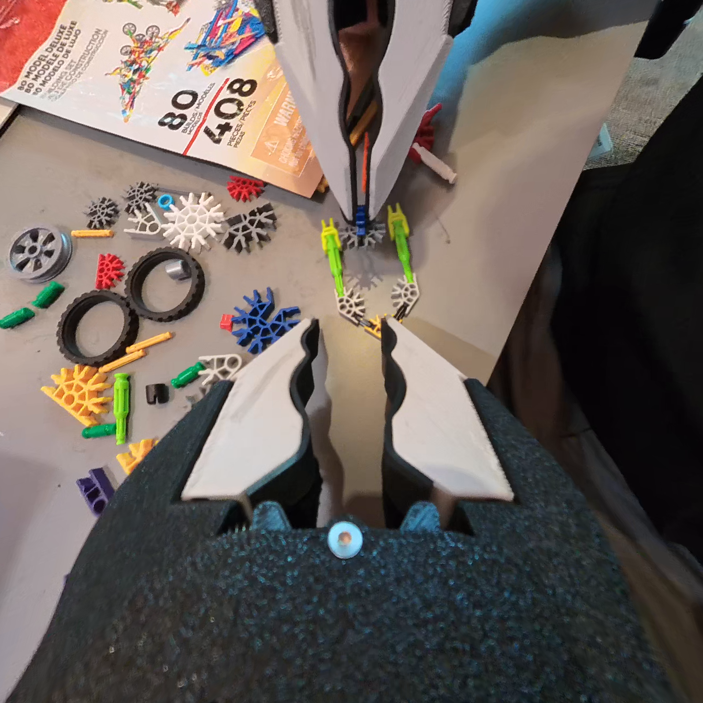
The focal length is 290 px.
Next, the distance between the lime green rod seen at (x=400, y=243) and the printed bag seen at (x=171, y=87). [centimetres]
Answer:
Close to 18.8 cm.
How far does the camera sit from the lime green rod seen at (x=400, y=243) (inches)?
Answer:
Maybe 6.3 in.
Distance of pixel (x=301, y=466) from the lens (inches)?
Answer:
Looks like 2.8 in.
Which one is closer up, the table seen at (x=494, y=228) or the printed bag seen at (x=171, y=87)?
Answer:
It looks like the table is nearer.
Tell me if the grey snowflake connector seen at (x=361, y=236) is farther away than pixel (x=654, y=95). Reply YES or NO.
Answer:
NO
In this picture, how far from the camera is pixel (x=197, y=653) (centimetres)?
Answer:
I'd estimate 4.0 cm.
